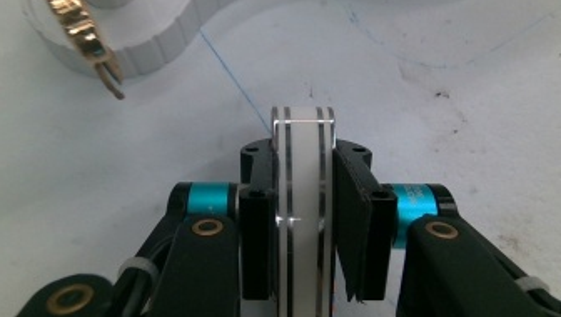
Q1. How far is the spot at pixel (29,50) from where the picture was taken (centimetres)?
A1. 12.6 cm.

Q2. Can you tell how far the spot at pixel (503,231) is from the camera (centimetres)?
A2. 11.9 cm.

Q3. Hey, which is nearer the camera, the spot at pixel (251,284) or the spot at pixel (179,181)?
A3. The spot at pixel (251,284).

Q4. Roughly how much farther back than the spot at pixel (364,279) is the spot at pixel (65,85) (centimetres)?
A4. 4.9 cm.

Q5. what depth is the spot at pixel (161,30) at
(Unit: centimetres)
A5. 11.6 cm.

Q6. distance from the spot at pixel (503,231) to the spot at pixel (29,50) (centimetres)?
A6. 17.4 cm.

